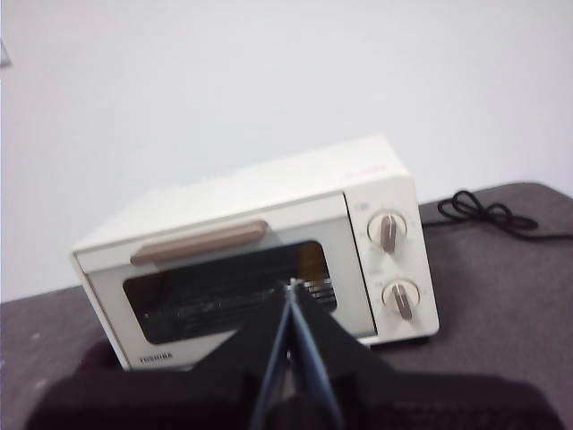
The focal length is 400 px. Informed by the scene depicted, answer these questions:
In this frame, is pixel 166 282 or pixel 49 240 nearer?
pixel 166 282

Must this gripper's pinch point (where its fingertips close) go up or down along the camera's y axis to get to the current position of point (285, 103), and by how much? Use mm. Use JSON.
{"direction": "up", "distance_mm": 237}

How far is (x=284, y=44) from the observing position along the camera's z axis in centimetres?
73.6

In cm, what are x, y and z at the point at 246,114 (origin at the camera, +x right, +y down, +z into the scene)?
(-9.1, -19.2, 78.0)

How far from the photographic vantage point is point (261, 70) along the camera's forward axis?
2.467 ft

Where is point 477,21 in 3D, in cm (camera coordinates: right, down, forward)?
(32.9, -34.3, 72.4)

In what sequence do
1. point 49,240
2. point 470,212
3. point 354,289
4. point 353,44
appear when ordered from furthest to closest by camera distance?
point 49,240 → point 353,44 → point 470,212 → point 354,289

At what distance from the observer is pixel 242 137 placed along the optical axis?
79.6 cm

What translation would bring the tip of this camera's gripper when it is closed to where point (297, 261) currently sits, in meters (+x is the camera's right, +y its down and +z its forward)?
(0.004, 0.024, 0.284)

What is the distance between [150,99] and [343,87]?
366mm

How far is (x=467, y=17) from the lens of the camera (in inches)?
28.41

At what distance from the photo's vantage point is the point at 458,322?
0.473 meters

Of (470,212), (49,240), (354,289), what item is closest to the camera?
(354,289)

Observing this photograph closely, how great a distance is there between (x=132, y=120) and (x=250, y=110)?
8.96 inches

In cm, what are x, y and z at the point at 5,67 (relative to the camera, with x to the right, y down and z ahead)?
(-53.7, -27.3, 75.1)

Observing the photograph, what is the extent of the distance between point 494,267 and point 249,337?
0.552 meters

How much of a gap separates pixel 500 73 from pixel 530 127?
0.125 metres

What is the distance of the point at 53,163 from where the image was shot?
0.814m

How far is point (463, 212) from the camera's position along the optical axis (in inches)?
27.29

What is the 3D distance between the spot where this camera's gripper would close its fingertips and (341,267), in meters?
0.282

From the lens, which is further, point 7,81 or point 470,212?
point 7,81

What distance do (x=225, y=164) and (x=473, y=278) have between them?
50.1 cm

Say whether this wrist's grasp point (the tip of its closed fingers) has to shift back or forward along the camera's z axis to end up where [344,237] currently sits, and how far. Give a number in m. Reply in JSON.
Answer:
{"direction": "forward", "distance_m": 0.264}

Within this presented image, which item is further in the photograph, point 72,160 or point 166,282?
point 72,160

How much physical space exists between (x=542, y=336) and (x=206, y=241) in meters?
0.358

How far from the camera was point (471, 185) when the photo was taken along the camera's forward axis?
83.5 centimetres

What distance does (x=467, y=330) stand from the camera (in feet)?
1.502
